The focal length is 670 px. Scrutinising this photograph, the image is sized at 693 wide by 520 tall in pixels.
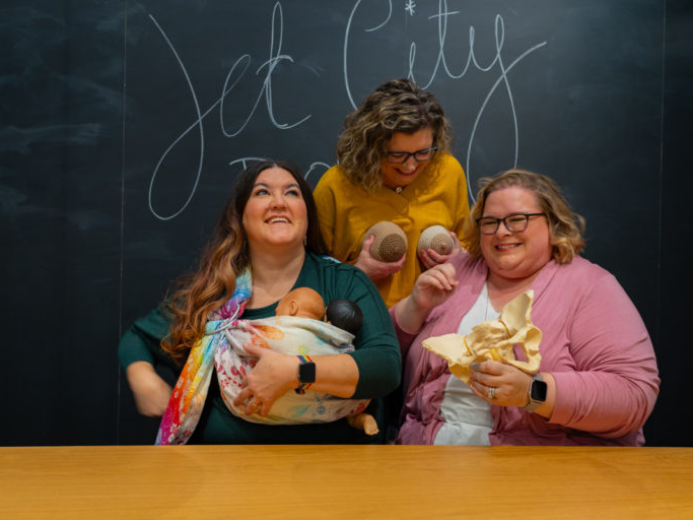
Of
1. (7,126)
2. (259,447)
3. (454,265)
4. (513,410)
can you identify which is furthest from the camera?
(7,126)

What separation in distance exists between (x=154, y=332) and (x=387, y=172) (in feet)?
3.47

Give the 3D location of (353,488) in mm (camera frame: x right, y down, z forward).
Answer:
(15, 477, 1397)

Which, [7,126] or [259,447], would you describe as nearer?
[259,447]

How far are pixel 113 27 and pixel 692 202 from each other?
2.92 meters

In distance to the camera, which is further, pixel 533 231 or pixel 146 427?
pixel 146 427

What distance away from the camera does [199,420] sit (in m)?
2.04

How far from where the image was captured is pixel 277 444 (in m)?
1.89

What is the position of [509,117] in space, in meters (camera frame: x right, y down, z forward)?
(0.79, -0.69, 3.21)

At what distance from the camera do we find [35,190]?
3.09 meters

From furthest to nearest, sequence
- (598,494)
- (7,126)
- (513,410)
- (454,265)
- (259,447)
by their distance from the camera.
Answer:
(7,126)
(454,265)
(513,410)
(259,447)
(598,494)

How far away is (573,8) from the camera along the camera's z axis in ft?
10.6

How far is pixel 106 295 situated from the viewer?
313 cm

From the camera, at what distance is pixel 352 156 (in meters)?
2.56

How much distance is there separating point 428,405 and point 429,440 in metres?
0.12

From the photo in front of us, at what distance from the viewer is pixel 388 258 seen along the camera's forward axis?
2.44 meters

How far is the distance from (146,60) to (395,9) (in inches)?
46.8

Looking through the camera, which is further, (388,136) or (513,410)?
(388,136)

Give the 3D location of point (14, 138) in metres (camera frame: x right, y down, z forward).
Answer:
(-1.52, -0.56, 3.08)

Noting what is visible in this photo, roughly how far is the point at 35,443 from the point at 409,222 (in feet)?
6.65

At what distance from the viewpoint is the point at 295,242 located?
227cm

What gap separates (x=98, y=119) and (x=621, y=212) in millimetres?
2539

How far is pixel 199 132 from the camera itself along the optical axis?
10.3 feet
